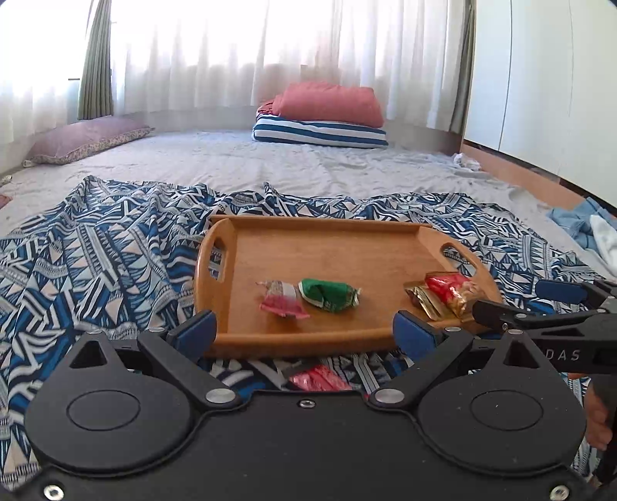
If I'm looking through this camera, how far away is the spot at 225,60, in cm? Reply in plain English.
In camera coordinates, the spot at 225,60 has a depth of 134 cm.
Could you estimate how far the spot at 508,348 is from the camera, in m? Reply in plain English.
The range from the camera to the spot at 508,348 is 0.07 m.
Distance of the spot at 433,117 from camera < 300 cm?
yes
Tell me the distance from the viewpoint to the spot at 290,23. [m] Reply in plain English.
From the lens, the spot at 290,23 is about 1.28 m away.
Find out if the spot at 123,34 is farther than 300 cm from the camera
no
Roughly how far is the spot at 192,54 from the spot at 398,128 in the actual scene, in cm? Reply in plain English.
The actual distance between the spot at 192,54 and the spot at 398,128 is close to 131 cm.
